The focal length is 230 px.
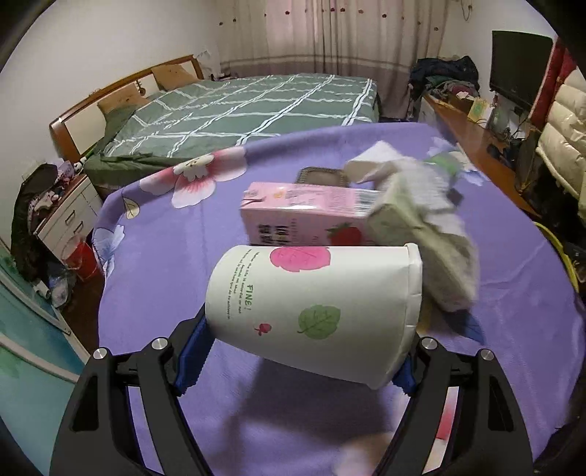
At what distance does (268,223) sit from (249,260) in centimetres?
11.1

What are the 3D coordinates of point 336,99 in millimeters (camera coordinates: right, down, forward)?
(258, -796, 1066)

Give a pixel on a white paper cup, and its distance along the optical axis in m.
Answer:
[314, 304], 0.072 m

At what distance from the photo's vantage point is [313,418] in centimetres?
11.8

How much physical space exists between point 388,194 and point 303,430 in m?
0.172

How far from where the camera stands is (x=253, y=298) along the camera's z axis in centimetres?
8.1

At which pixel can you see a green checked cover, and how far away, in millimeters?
(238, 102), 1207 millimeters

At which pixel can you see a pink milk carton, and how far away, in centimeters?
(300, 215), 18.3 centimeters

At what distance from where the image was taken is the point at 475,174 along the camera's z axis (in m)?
0.288

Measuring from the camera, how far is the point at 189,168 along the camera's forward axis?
0.292 m

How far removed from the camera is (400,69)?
1845 millimetres

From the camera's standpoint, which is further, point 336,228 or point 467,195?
point 467,195

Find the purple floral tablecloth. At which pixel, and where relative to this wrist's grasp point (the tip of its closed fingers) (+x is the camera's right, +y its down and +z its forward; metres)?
(164, 264), offset (-0.133, -0.011, 0.081)

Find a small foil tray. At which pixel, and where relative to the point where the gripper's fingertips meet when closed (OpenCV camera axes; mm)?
(322,175), offset (35, -109, 114)

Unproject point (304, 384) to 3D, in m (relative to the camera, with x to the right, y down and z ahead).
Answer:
(0.010, 0.101, 0.136)

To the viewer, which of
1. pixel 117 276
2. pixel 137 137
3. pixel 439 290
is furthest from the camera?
pixel 137 137

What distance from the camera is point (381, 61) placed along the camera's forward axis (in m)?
1.870

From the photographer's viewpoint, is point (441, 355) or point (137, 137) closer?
point (441, 355)

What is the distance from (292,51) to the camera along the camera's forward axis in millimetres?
2120

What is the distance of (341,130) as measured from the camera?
0.336 m

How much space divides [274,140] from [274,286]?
0.960 ft

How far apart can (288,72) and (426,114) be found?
188.8 centimetres
